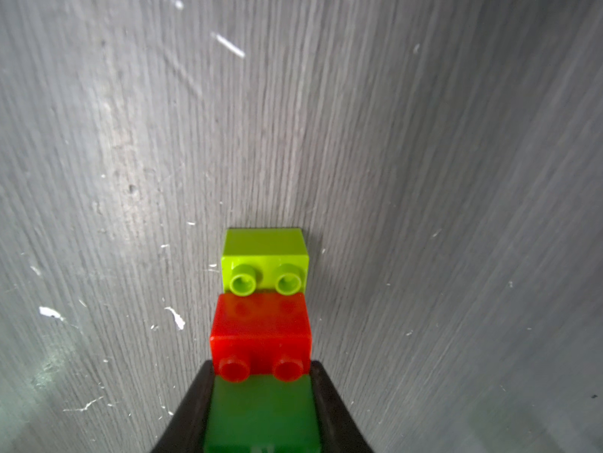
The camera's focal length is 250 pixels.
Question: Please report the distance between the lens and the spot at pixel column 109, row 193.
[A] 17.7 cm
[B] 8.8 cm
Answer: B

Question: Q: distance between the yellow-green brick @ column 264, row 251 and the spot at pixel column 109, row 193?
[A] 6.2 cm
[B] 2.4 cm
[C] 3.9 cm
Answer: A

Question: How far back is the spot at pixel column 529, row 262 relative to the red brick @ column 260, row 332, as seen by the camera?
[A] 11.3 cm
[B] 3.2 cm
[C] 6.0 cm
[D] 21.3 cm
Answer: C

Question: Who's closer to the camera, the spot at pixel column 505, row 342 or the yellow-green brick @ column 264, row 251?
[A] the spot at pixel column 505, row 342
[B] the yellow-green brick @ column 264, row 251
Answer: B

Question: I'm wondering how far the green brick @ column 262, row 416 is from the red brick @ column 260, row 332.
[A] 2.0 cm
[B] 18.4 cm
[C] 8.8 cm
[D] 4.2 cm
Answer: A

Question: How far away does the green brick @ column 262, row 416 sit from the point where this was shot?
[A] 10.8 cm
[B] 7.0 cm
[C] 16.7 cm
[D] 4.5 cm
Answer: B

Question: What depth does the camera see the spot at pixel column 395, row 90 at?
[A] 17.3 cm
[B] 8.8 cm
Answer: B

